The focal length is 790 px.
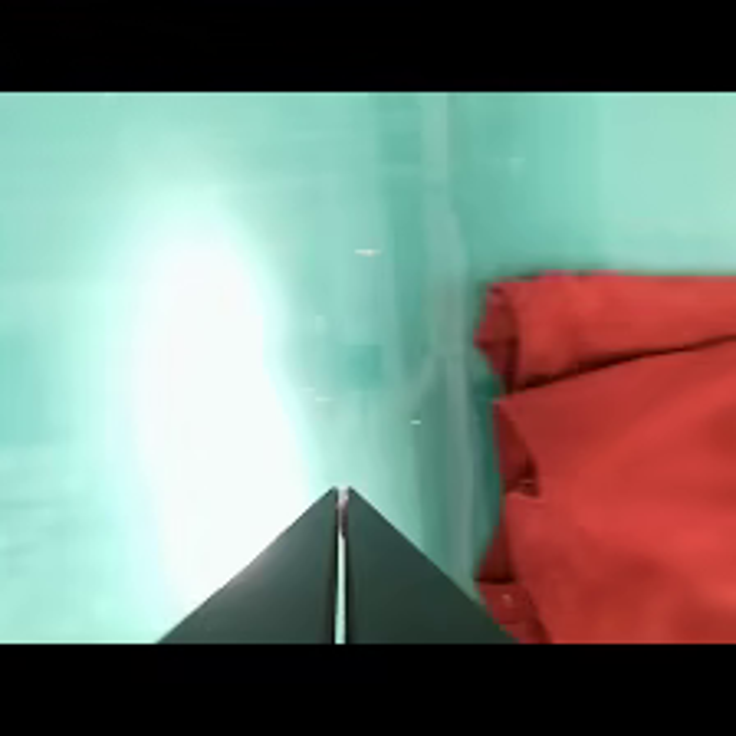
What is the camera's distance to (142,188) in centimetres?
40.0

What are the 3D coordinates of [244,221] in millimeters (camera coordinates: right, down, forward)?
(-50, -81, 402)

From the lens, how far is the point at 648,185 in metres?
0.417

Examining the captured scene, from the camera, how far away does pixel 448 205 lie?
1.360 ft

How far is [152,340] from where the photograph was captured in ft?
1.338

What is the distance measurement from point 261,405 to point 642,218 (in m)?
0.225

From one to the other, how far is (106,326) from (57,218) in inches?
2.35

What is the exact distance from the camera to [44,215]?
40.0 cm

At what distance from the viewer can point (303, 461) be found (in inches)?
16.39

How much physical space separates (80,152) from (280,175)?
10.2 cm

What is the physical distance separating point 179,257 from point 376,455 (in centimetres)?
14.4

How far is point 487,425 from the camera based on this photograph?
1.365ft

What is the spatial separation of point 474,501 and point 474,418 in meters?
0.044

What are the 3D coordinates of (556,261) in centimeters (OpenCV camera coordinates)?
(11.4, -6.4, 42.0)

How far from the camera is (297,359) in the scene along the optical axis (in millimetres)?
410

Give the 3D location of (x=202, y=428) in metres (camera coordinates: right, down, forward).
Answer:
(-0.074, 0.025, 0.414)

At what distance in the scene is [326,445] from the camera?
16.35 inches

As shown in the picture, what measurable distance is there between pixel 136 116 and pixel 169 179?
0.035 metres
